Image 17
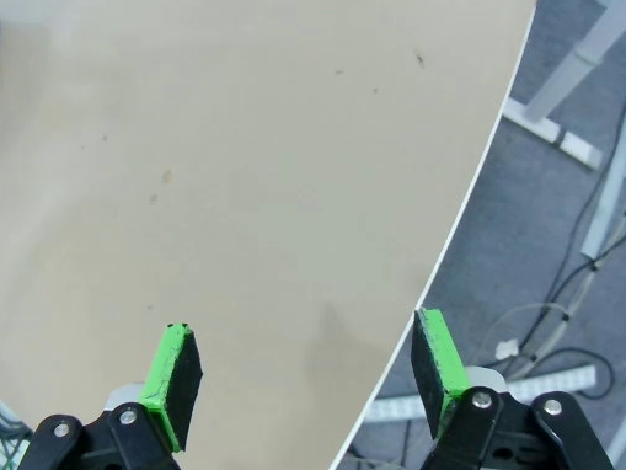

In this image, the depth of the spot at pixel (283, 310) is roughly 33 cm.
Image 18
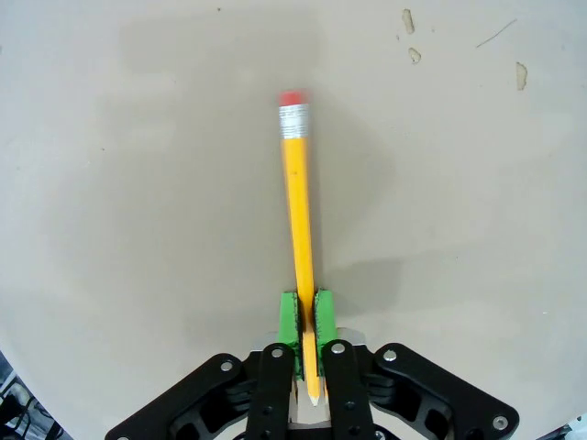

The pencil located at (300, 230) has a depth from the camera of 14 cm.
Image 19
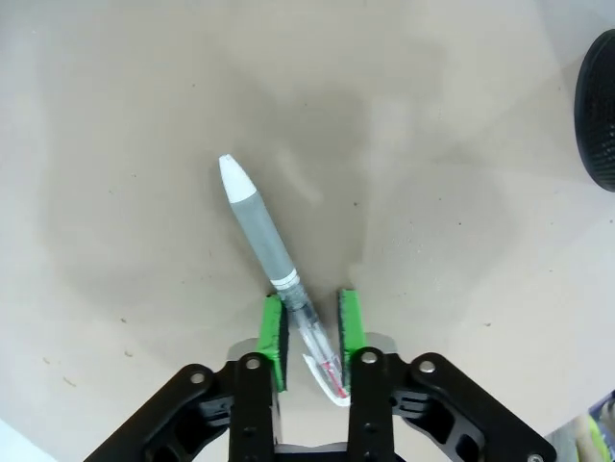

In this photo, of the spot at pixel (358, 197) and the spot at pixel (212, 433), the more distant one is the spot at pixel (358, 197).
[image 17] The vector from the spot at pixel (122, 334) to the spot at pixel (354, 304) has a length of 20 cm.
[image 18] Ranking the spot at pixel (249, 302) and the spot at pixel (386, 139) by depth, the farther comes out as the spot at pixel (249, 302).
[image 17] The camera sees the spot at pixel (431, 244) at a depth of 32 cm.
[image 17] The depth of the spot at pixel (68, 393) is 35 cm.
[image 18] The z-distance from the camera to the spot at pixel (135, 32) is 11 cm.
